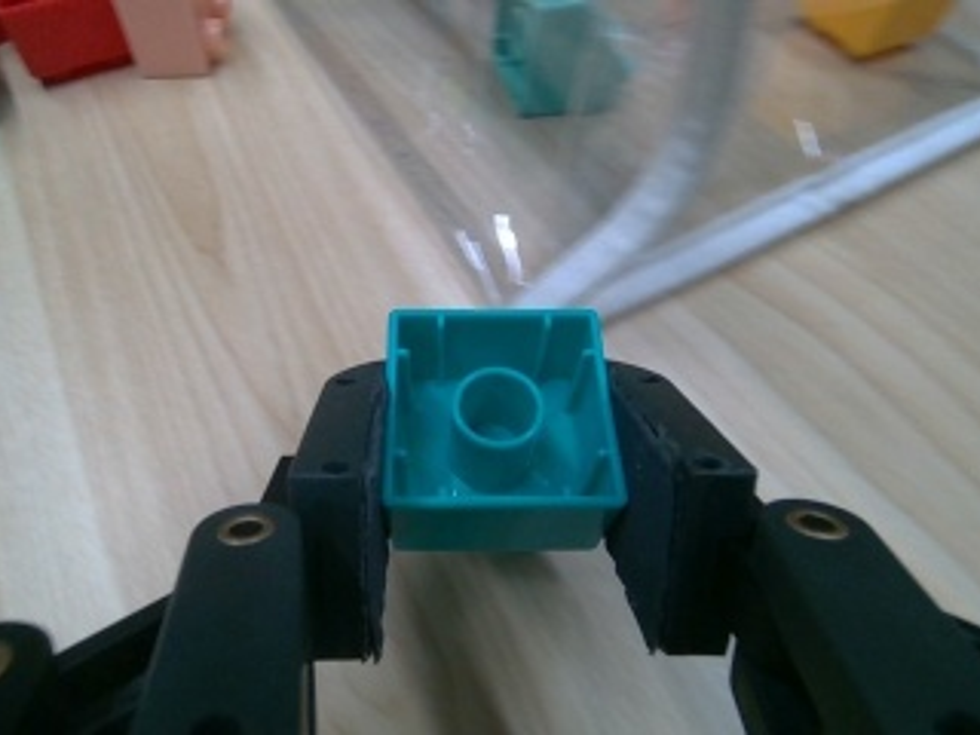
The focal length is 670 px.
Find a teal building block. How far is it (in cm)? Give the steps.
Pixel: (503, 467)
Edge pixels: (505, 310), (505, 549)
Size in pixels = 549 - 310 = 239 px
Real size ≈ 3.1 cm
Distance from the camera = focal length · real size / size in pixels = 670 · 3.1 / 239 = 8.7 cm
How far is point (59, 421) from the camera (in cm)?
13.2
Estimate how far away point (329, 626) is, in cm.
7.1
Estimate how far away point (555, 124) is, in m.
0.187
